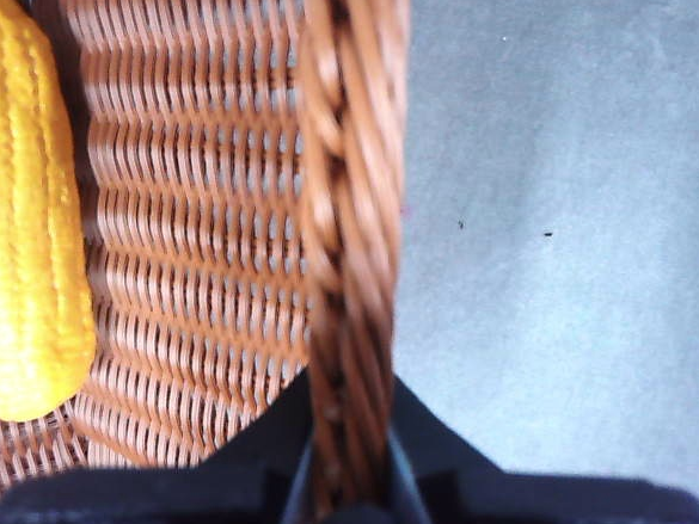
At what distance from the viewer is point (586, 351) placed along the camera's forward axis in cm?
34.5

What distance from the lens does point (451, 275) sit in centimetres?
34.0

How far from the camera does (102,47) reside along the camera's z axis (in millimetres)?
188

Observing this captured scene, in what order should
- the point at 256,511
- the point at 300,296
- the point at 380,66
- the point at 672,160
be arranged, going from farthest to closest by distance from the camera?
the point at 672,160
the point at 300,296
the point at 380,66
the point at 256,511

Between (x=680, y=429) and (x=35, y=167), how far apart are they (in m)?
0.388

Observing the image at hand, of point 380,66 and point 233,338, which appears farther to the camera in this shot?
point 233,338

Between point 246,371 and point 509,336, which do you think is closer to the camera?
point 246,371

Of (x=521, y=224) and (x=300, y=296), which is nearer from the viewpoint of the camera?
(x=300, y=296)

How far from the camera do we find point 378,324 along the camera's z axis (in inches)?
3.50

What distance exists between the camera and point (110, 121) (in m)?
0.191

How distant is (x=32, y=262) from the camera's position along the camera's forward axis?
0.186 metres

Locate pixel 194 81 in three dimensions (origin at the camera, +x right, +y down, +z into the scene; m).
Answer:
(-0.049, -0.057, 0.172)

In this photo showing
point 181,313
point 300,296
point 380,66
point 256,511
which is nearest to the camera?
point 256,511

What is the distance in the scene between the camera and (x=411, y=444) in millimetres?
87

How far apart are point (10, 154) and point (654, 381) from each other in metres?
0.368

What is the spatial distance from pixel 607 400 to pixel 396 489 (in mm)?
315

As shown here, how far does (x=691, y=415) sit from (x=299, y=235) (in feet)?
1.051

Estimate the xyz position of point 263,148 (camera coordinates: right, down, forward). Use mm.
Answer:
(-26, -35, 164)

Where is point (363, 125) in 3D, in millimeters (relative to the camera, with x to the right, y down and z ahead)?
(2, -21, 83)

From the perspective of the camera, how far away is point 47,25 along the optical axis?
201mm

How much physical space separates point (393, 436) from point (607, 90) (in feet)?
1.023

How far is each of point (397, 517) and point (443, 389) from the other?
0.274m

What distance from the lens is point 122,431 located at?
0.208 m
